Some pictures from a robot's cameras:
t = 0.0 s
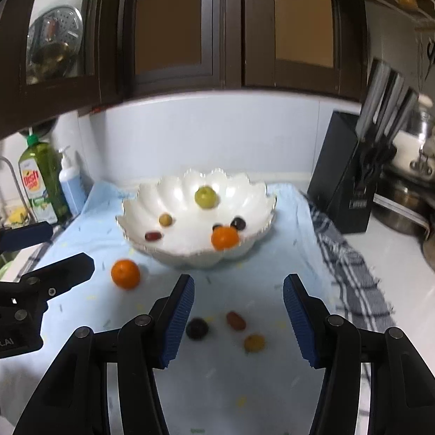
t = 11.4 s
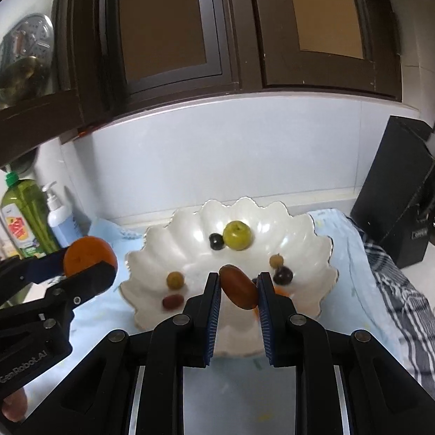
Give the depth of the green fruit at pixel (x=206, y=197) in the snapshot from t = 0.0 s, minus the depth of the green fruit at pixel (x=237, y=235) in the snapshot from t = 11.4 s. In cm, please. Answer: 9.9
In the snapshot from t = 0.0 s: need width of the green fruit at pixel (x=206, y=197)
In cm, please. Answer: 4.5
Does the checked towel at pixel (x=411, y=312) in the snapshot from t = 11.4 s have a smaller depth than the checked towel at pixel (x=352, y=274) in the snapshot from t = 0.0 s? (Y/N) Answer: Y
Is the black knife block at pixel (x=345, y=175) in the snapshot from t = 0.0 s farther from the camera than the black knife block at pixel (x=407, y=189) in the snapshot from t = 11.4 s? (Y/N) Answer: Y
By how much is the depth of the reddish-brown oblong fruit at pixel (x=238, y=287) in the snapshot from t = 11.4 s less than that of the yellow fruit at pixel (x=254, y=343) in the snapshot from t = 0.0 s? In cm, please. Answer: 9.9
